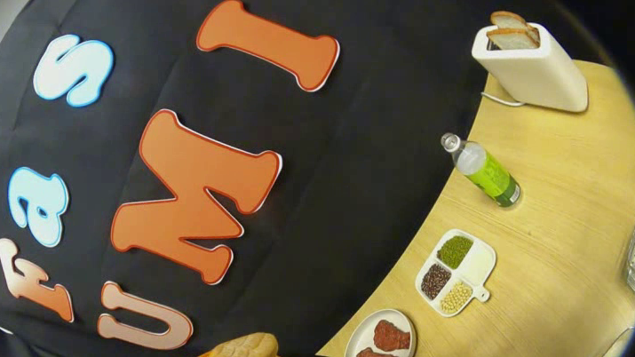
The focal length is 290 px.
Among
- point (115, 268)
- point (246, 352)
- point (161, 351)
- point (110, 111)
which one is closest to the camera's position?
point (246, 352)

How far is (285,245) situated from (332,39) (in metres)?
0.56

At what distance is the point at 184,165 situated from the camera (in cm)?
55.9

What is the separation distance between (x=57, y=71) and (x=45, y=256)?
602 mm

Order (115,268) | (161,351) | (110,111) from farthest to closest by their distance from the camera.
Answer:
(161,351) → (115,268) → (110,111)

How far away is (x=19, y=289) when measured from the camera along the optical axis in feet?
1.56

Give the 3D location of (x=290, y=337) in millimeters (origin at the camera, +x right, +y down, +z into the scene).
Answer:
(-50, 517, 711)

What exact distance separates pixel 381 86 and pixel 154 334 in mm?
998

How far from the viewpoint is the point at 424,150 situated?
680 mm

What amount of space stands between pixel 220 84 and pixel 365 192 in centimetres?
41.7

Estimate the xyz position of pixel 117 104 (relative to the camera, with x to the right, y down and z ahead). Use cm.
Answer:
(-42.2, -21.2, 50.5)

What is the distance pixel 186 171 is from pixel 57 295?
642 millimetres

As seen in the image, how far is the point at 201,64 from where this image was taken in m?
0.54

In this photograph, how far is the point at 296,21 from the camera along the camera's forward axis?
56.6 centimetres

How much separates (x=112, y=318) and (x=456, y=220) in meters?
0.99

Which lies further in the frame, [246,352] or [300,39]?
[300,39]

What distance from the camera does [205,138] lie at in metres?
0.56

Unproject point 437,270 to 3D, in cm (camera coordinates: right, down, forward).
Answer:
(27.6, 20.7, 56.1)

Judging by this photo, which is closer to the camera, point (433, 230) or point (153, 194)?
point (153, 194)

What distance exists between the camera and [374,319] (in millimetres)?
611

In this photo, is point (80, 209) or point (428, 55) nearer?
point (80, 209)

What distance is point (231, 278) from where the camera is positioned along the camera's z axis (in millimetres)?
629

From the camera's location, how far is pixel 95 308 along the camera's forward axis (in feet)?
1.82
